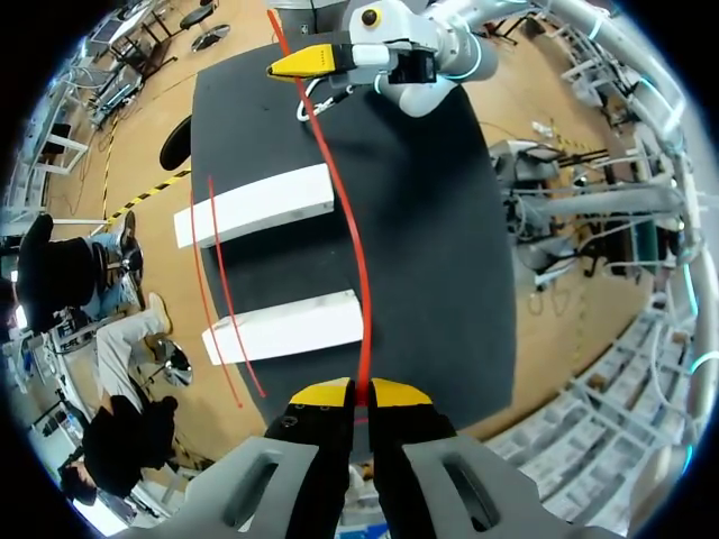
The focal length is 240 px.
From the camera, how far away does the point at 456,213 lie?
1.564 feet

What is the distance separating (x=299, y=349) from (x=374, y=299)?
0.612 ft

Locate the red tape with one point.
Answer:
(356, 237)

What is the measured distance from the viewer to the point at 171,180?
103.7cm

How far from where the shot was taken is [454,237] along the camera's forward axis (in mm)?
482

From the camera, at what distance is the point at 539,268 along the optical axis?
3.271ft

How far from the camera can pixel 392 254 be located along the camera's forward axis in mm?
470

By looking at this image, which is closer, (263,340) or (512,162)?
(263,340)

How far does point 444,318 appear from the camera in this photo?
50.1 centimetres

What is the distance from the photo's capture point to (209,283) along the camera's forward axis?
43.0 cm

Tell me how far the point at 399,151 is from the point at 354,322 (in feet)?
1.168

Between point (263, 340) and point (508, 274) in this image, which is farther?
point (508, 274)

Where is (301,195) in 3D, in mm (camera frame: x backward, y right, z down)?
(-329, -93, -121)

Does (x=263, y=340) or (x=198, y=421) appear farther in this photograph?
(x=198, y=421)

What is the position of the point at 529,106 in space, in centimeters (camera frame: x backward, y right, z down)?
(-124.5, 140.0, -146.0)

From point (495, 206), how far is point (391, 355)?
42.4cm

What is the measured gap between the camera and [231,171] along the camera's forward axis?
1.331ft

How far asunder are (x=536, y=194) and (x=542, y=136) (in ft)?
2.922
